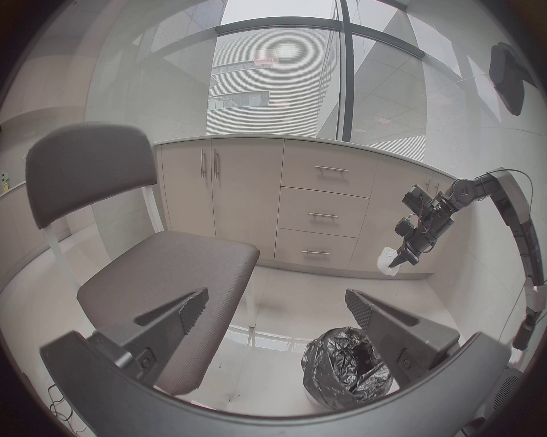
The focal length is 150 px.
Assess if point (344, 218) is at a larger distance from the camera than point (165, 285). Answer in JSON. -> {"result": true}
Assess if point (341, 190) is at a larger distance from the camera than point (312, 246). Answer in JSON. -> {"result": false}
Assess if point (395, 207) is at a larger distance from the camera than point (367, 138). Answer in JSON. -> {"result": false}
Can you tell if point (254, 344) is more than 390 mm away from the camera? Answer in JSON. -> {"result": true}
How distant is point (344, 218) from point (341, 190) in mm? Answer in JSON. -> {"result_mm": 146}
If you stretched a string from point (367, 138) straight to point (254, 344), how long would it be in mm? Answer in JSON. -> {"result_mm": 1435}
